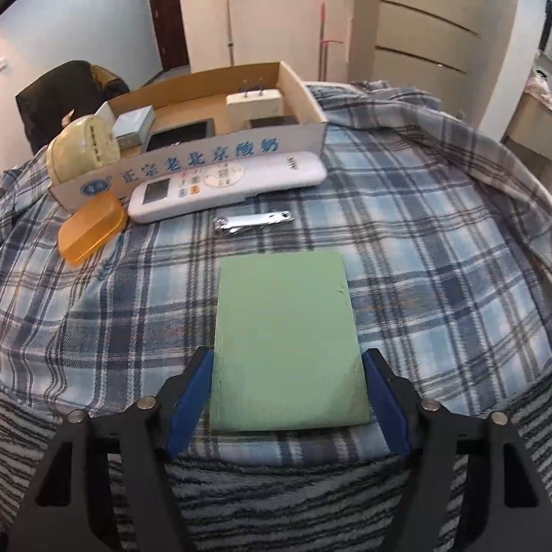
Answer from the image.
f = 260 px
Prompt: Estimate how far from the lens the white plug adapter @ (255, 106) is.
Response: 17.3 centimetres

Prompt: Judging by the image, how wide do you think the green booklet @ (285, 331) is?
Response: 6.9 centimetres

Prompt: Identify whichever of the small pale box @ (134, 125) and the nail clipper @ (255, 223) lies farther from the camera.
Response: the small pale box

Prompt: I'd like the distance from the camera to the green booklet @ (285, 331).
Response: 12.3 centimetres

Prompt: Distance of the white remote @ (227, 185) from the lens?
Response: 16.2 centimetres

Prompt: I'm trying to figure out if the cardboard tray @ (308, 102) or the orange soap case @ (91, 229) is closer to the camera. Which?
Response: the orange soap case

